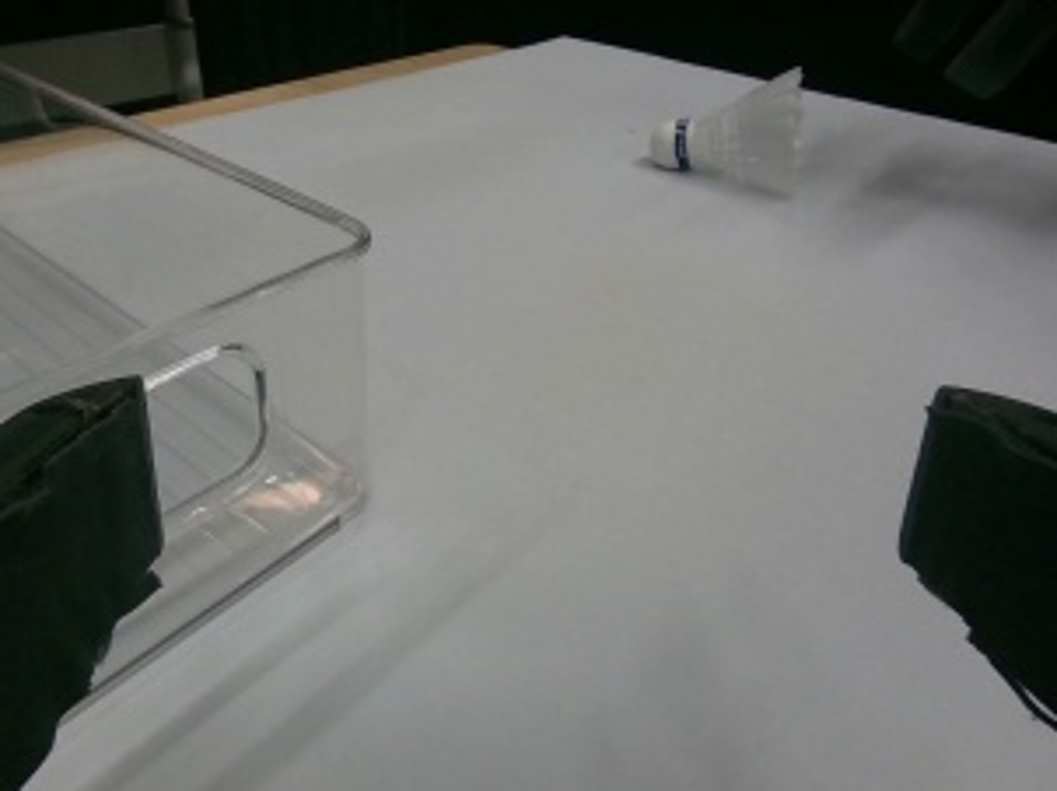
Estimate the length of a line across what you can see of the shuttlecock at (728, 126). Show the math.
True size: about 6.9 cm
Opposite edges: (665, 122), (798, 132)
Apparent size = sqrt((798 - 665)^2 + (132 - 122)^2) = 133 px
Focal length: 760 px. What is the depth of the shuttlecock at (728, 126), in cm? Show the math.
Distance from the camera = focal length * true size / apparent size = 760 * 6.9 / 133 = 39.4 cm
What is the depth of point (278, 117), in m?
0.463
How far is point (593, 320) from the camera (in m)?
0.290
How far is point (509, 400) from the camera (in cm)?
24.7
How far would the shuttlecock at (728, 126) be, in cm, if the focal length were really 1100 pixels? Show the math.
Distance from the camera = focal length * true size / apparent size = 1100 * 6.9 / 133 = 57.1 cm
